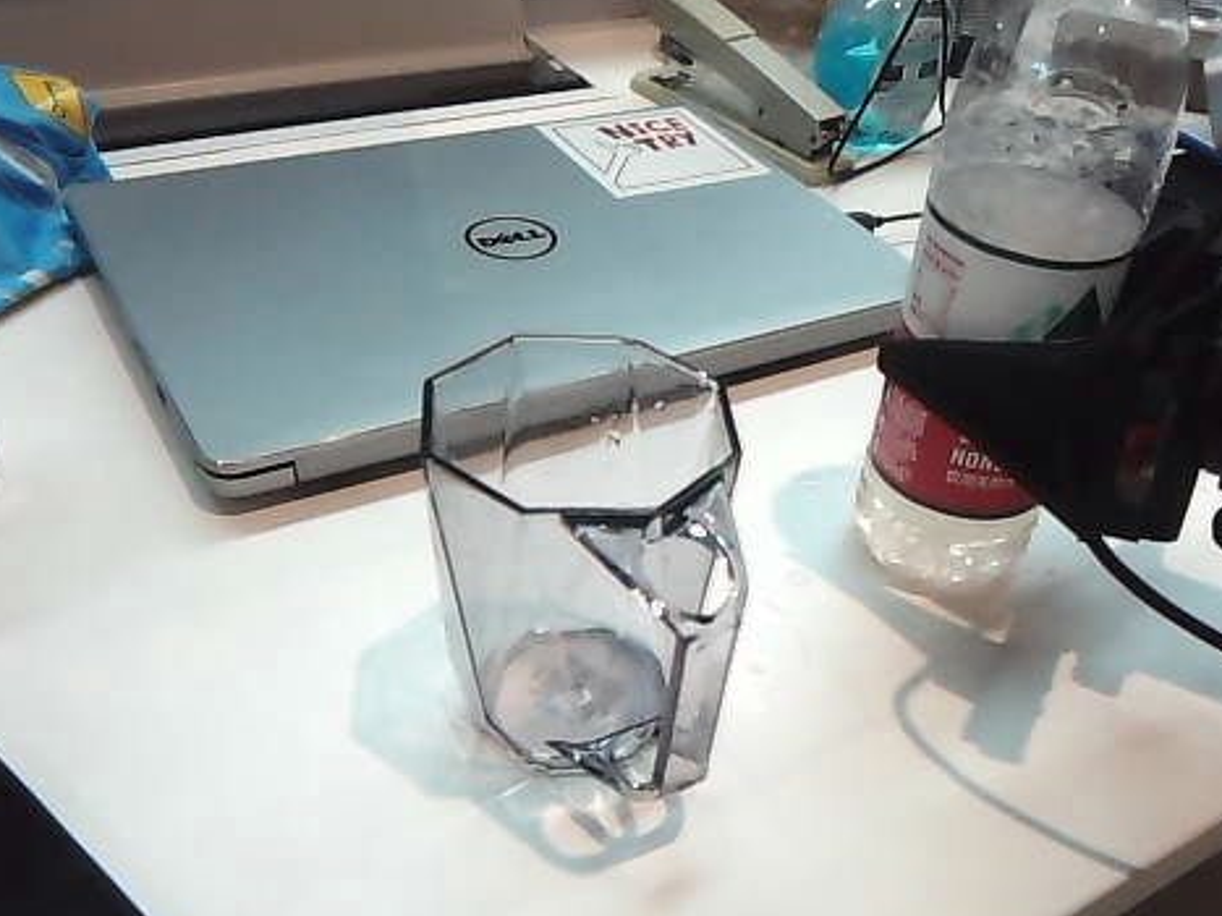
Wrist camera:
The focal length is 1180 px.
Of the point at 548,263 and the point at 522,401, the point at 548,263 is lower.
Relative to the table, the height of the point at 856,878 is 0.0 inches.
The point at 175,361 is 0.9 inches above the table.
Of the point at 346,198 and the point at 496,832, the point at 346,198 is higher.
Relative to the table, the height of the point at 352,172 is 0.9 inches.
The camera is 10.7 inches above the table.
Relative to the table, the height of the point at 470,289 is 0.9 inches.
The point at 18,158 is 1.3 inches above the table.
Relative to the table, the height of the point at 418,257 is 0.8 inches.
